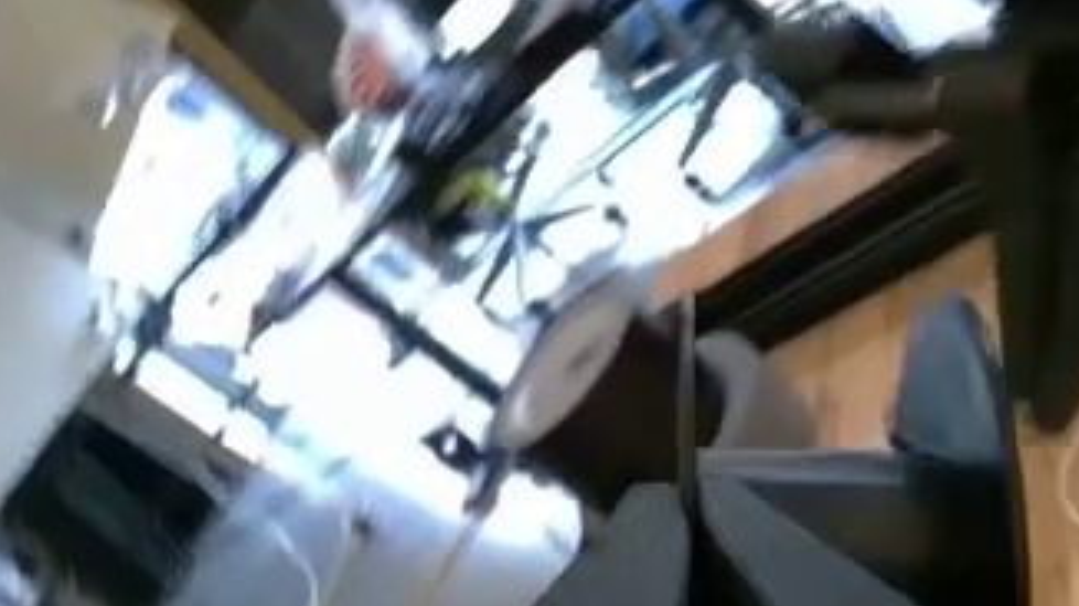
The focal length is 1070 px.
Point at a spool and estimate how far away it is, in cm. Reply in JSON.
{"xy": [587, 405], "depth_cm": 52.8}
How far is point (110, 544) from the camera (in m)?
4.533
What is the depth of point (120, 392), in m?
4.514
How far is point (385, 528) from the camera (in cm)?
356.6
